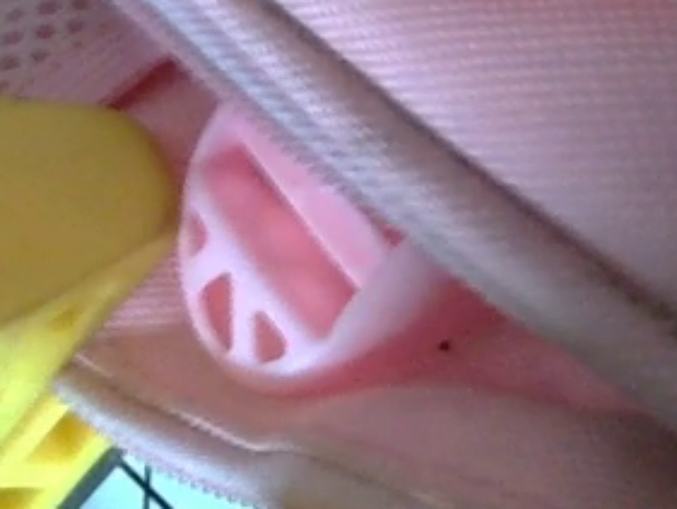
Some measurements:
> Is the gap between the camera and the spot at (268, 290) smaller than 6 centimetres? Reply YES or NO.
NO
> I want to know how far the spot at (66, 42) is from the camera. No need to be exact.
11 centimetres
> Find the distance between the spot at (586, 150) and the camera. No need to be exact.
7 centimetres
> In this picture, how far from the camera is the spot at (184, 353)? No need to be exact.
10 centimetres
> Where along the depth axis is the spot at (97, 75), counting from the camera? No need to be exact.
11 centimetres
